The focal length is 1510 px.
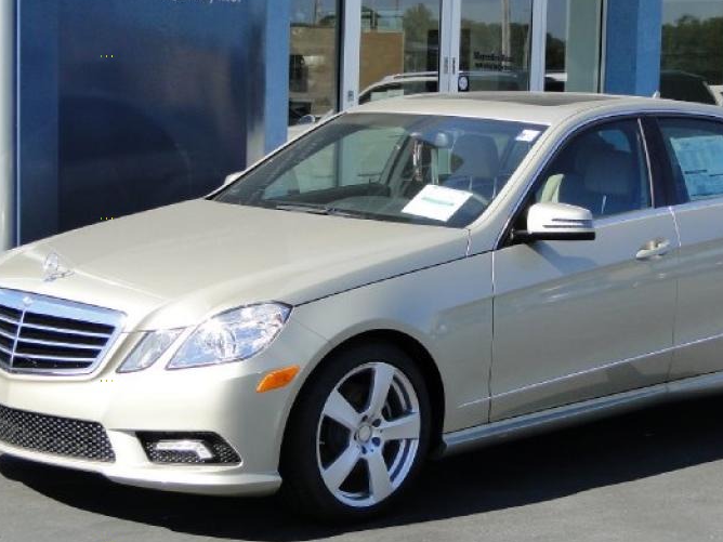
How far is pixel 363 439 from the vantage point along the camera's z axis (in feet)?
18.0

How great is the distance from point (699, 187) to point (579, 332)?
46.0 inches

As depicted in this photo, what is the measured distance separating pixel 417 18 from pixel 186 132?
5.34 m

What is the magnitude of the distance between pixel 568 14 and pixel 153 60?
25.3 feet

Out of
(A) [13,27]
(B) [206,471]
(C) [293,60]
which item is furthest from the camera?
(C) [293,60]

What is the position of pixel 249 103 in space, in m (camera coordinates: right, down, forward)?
(-0.69, -1.03, 9.31)

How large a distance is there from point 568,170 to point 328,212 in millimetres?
1033

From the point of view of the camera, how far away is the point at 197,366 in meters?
5.16

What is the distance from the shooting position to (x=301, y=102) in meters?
12.9

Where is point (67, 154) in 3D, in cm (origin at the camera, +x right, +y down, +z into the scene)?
(-159, -63, 827)

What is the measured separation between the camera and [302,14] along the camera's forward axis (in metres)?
12.9

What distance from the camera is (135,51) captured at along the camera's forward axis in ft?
28.4

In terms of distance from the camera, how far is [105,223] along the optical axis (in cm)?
657

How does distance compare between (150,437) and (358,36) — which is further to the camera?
(358,36)

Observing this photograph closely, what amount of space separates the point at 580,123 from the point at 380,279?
1.48 metres

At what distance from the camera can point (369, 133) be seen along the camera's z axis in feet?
22.7

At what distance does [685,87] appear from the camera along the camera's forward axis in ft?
55.1

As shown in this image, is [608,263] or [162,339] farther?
[608,263]

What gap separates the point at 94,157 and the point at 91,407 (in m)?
3.44

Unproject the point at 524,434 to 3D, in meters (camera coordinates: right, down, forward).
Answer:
(0.65, 0.66, 6.03)

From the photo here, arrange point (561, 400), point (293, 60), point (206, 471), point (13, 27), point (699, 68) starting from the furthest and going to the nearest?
point (699, 68)
point (293, 60)
point (13, 27)
point (561, 400)
point (206, 471)

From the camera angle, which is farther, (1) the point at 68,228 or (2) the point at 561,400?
(1) the point at 68,228

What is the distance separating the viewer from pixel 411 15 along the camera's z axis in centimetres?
1386
